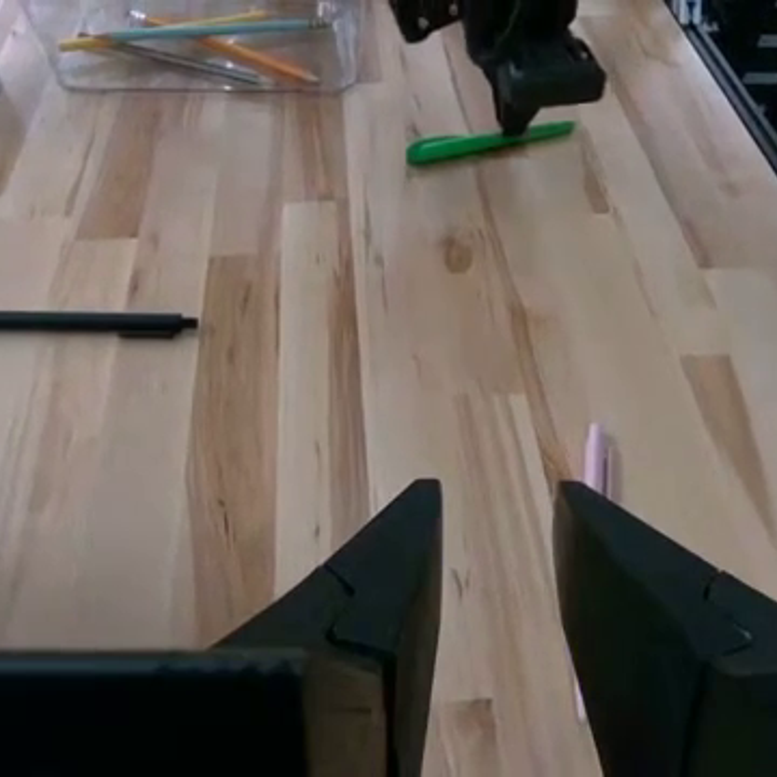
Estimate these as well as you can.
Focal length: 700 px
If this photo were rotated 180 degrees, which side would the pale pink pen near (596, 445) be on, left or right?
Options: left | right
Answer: left
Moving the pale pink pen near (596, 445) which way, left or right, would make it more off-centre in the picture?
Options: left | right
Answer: right
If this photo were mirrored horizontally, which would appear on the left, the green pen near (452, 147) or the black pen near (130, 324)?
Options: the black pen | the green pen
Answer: the green pen
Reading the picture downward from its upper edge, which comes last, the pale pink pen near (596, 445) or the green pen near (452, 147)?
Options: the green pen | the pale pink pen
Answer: the pale pink pen
